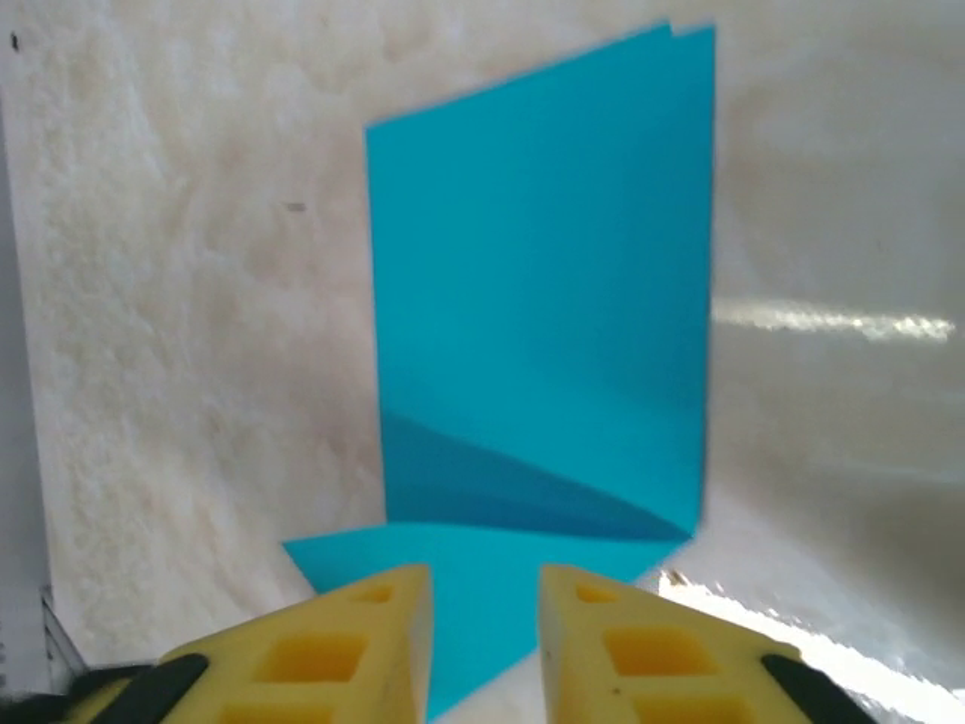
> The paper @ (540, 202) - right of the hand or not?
Yes
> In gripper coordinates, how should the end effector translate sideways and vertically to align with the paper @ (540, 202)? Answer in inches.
0.5 inches right, then 1.9 inches up
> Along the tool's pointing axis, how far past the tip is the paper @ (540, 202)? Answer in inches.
2.6 inches
